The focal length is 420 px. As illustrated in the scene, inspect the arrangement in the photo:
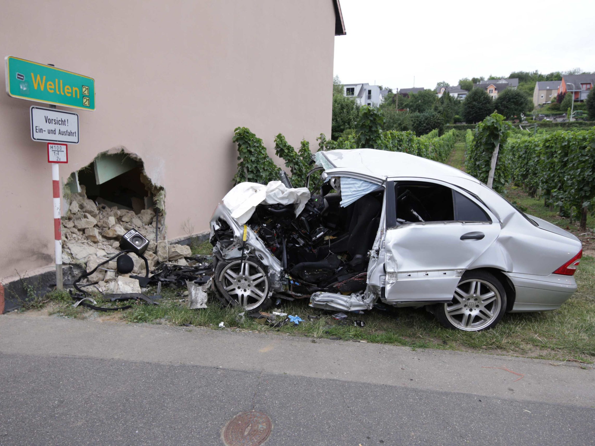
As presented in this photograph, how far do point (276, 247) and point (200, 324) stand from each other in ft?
4.47

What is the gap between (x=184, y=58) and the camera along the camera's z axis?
823 cm

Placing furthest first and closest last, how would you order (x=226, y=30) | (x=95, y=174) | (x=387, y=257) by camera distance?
(x=226, y=30), (x=95, y=174), (x=387, y=257)

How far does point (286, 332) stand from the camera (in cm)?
478

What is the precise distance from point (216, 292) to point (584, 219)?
9.63 metres

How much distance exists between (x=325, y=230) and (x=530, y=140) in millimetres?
15092

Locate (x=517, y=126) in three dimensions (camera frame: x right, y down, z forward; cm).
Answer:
(3672, -1621, 7140)

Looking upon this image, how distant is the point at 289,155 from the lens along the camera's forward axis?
1222 cm

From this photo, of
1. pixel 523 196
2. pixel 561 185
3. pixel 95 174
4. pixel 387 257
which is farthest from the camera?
pixel 523 196

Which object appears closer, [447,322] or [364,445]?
[364,445]

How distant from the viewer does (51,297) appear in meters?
5.35

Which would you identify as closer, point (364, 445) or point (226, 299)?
point (364, 445)

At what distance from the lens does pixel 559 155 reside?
11939mm

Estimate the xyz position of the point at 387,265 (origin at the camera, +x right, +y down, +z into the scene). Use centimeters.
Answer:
(96, 46, 455)

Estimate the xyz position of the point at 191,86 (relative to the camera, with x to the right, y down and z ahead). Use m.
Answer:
(-2.17, -2.78, 8.50)

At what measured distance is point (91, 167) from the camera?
6.87 metres

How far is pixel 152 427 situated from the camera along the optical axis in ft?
9.77

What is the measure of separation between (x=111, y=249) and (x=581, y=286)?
730 cm

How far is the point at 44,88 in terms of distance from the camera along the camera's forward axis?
16.4ft

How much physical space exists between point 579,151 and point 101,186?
11094 millimetres

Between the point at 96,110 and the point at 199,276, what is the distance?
2.92 m

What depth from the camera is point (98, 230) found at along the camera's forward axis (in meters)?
6.82

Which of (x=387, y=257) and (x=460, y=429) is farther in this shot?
(x=387, y=257)
